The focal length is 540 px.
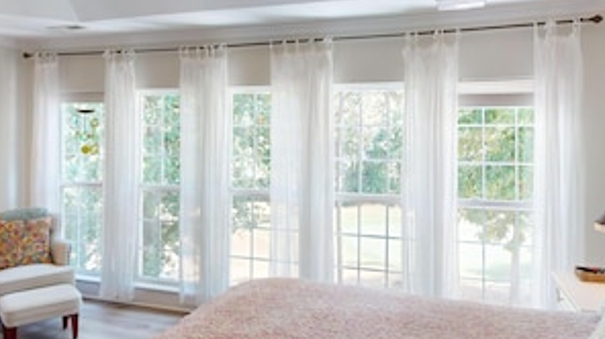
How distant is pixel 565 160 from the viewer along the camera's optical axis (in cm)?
369

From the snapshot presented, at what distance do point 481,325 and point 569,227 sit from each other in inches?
75.8

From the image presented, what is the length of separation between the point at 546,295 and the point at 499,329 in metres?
1.90

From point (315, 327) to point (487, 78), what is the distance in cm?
262

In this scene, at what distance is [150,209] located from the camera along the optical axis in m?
5.02

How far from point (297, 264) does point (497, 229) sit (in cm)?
158

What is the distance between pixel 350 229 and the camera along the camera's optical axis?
14.4ft

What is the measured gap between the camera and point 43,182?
16.7ft

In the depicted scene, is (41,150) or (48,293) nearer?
(48,293)

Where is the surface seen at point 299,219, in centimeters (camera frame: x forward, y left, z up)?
(432, 3, -41)

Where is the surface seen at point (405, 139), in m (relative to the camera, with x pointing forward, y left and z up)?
(4.02, -0.77, 0.22)

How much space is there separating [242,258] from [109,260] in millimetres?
1283

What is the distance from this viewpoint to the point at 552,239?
146 inches

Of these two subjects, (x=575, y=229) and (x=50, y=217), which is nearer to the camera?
(x=575, y=229)

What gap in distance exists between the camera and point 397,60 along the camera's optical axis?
4157 mm

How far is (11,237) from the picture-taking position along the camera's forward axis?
4479 millimetres

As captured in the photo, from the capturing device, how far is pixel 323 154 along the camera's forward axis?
13.9ft

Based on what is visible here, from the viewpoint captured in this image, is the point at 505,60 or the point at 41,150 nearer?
the point at 505,60

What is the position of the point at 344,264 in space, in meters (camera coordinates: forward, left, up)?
(4.37, -0.34, -0.78)

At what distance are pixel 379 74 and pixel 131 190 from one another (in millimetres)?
2423

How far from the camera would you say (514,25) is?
3.87 m
